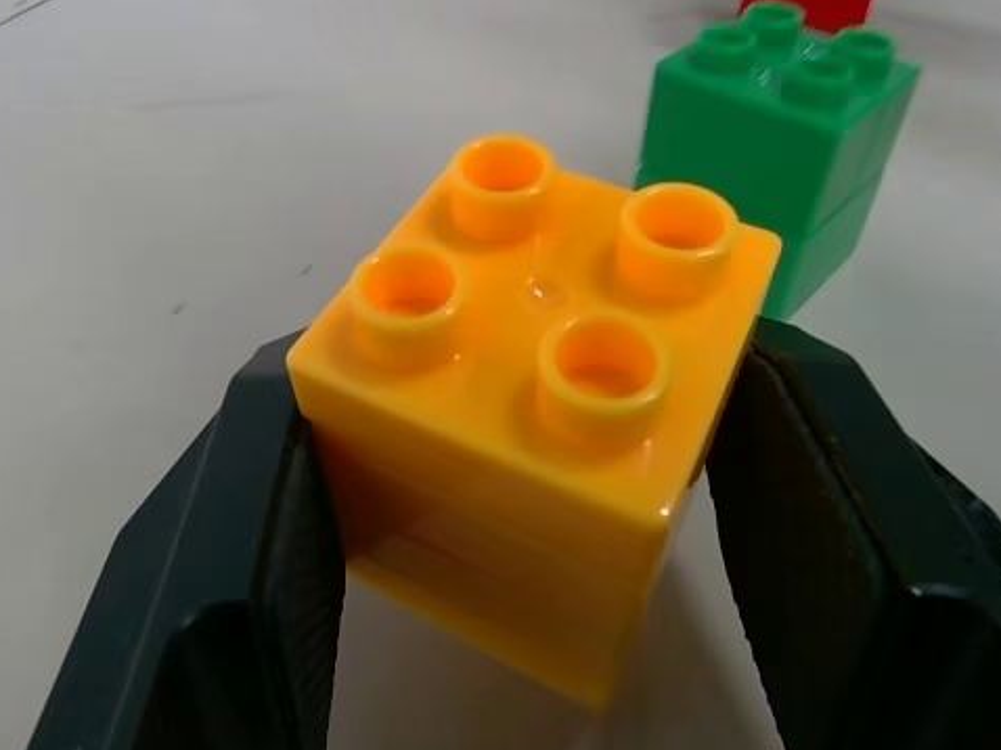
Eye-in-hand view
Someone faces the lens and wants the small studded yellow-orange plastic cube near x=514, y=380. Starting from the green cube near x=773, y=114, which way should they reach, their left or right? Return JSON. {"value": "right"}
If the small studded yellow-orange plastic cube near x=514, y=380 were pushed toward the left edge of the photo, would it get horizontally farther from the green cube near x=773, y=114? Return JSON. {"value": "yes"}
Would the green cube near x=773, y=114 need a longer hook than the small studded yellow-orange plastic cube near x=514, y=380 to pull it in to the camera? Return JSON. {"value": "yes"}
